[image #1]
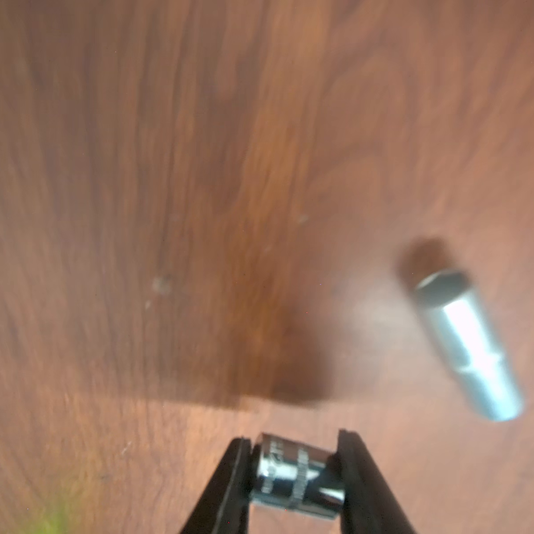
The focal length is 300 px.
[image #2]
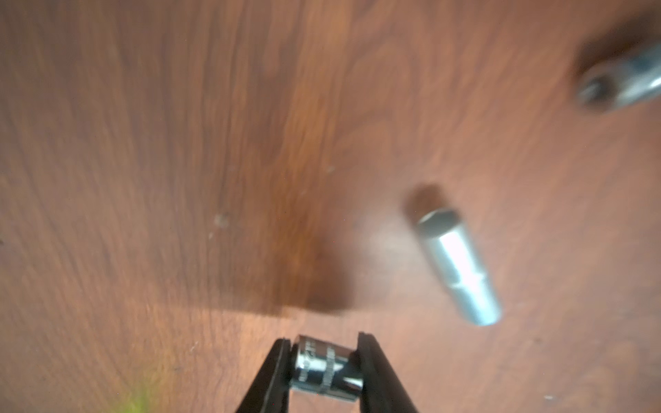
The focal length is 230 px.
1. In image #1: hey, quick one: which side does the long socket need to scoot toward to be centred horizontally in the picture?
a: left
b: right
a
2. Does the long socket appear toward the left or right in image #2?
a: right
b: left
a
